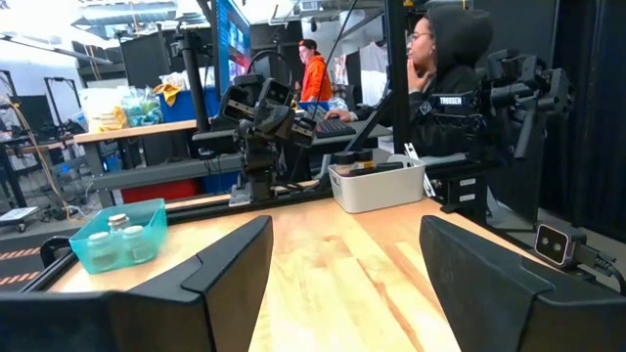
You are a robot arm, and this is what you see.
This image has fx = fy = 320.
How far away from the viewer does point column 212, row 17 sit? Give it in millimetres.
1087 millimetres
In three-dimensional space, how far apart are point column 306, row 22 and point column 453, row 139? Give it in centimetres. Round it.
487 centimetres
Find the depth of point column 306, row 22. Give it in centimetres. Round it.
510 centimetres
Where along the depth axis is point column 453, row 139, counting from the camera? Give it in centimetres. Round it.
90 centimetres
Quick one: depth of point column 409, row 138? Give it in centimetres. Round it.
78 centimetres
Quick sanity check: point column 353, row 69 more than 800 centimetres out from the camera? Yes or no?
No
